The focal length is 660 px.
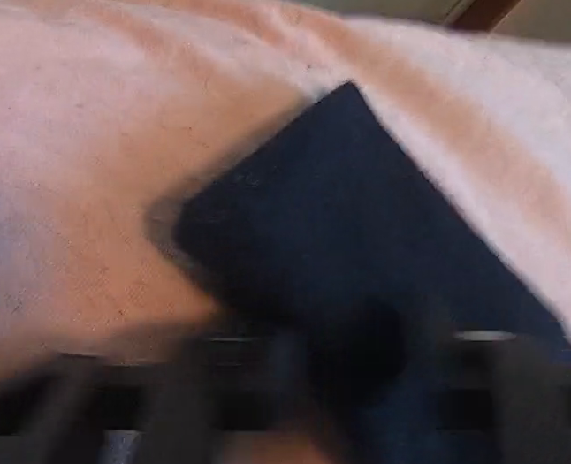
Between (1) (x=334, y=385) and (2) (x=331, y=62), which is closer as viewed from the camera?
(1) (x=334, y=385)

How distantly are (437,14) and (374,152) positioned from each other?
3.448 feet

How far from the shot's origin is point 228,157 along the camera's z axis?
0.163 m

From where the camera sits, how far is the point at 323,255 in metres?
0.148

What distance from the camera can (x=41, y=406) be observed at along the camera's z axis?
0.088m

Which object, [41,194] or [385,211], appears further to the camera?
[385,211]

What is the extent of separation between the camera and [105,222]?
0.135 meters

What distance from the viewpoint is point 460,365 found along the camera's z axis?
10.0 centimetres

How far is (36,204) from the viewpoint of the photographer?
128mm

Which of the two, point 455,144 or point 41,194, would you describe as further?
point 455,144

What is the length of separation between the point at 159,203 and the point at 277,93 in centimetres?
6.0

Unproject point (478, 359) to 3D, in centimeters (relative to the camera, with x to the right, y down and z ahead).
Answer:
(3.0, 2.0, 10.0)

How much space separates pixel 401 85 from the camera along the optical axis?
225 mm

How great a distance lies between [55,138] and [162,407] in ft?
0.254

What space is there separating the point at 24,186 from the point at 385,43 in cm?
15.1

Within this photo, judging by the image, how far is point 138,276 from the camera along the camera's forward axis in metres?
0.133

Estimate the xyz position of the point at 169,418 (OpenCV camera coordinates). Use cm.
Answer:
(-1.5, 2.4, 8.2)

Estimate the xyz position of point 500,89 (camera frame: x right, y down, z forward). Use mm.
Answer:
(89, -58, 260)

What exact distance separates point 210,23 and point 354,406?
4.72 inches

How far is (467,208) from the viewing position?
0.683ft

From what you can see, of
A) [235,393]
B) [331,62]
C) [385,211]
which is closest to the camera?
[235,393]

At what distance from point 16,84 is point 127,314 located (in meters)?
0.059

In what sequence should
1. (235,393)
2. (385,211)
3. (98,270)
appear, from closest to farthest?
(235,393) < (98,270) < (385,211)
